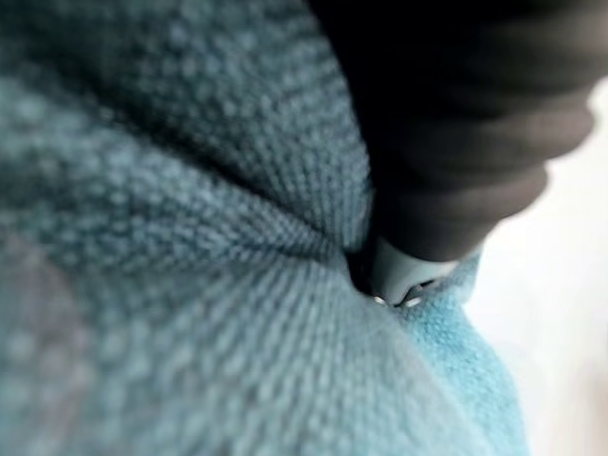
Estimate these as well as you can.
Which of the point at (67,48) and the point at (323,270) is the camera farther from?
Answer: As for the point at (67,48) and the point at (323,270), the farther away is the point at (323,270).
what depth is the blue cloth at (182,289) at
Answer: The blue cloth at (182,289) is at a depth of 0.049 m.
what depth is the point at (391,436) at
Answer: The point at (391,436) lies at roughly 0.061 m from the camera.
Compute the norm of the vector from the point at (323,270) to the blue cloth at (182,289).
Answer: The vector from the point at (323,270) to the blue cloth at (182,289) has a length of 0.031 m.
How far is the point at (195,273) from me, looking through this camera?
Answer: From where the picture was taken, the point at (195,273) is about 0.052 m away.
